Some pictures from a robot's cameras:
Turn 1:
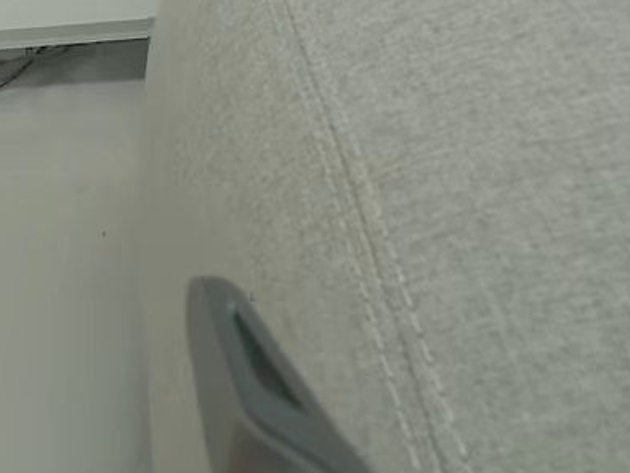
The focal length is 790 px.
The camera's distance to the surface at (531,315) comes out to 17.1 cm.
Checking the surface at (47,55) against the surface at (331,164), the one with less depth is the surface at (331,164).
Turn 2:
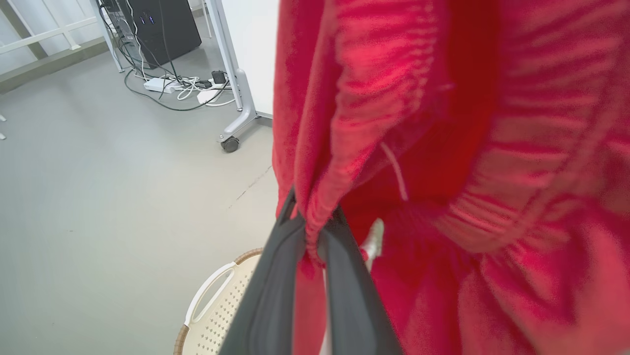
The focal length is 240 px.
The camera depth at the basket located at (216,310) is 42.2 cm.
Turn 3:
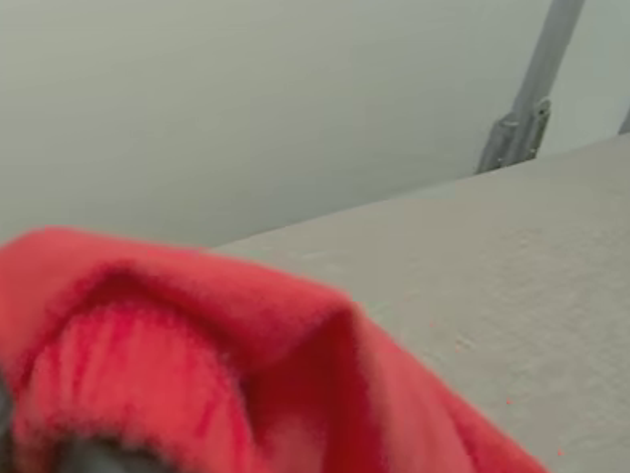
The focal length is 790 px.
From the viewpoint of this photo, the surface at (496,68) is 115.5 cm away.
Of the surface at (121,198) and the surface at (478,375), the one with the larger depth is the surface at (121,198).
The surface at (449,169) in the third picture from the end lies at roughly 19.8 cm from the camera.
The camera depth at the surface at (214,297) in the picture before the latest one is 41.8 cm.
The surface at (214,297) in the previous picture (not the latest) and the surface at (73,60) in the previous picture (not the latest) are 263.0 cm apart.
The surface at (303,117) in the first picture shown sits 23.0 cm from the camera.
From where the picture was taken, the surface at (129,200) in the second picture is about 78.2 cm away.
